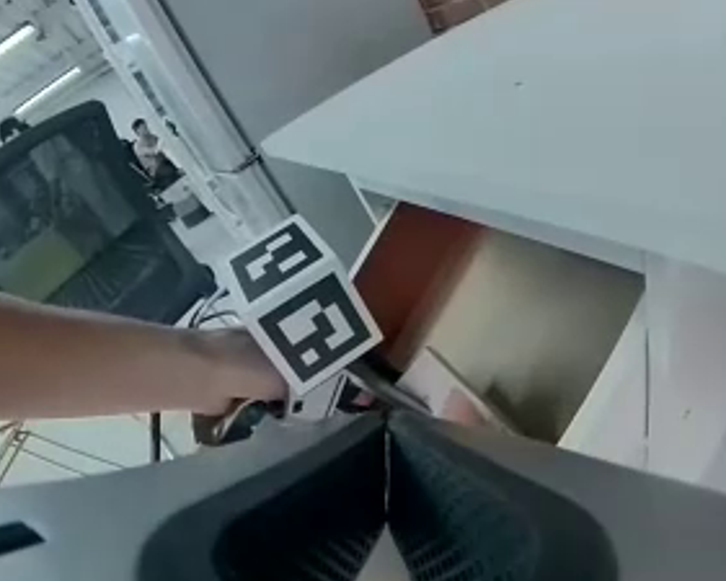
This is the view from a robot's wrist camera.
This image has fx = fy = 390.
**Need depth of pixel x=42, y=264 from the camera.**
around 77.5 centimetres

**What depth would a depth sensor at the camera report for pixel x=47, y=272?**
around 79.1 centimetres

**Can you tell me whether pixel x=453, y=393 or pixel x=251, y=138 is closer to the camera?**
pixel x=453, y=393

